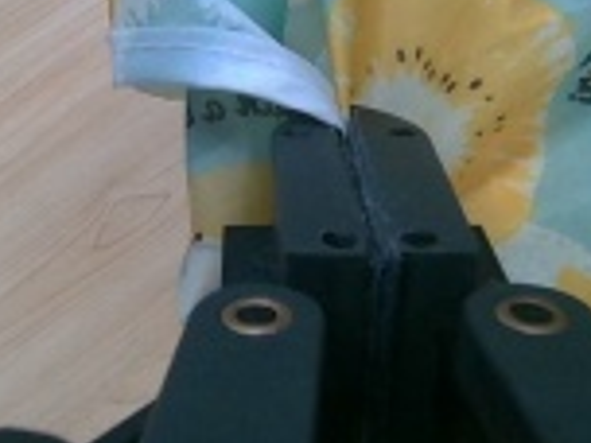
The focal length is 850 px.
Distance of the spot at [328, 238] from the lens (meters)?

around 0.08 m

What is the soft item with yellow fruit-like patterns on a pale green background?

A piece of printed fabric

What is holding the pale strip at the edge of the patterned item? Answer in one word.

Gripper

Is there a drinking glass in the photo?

No

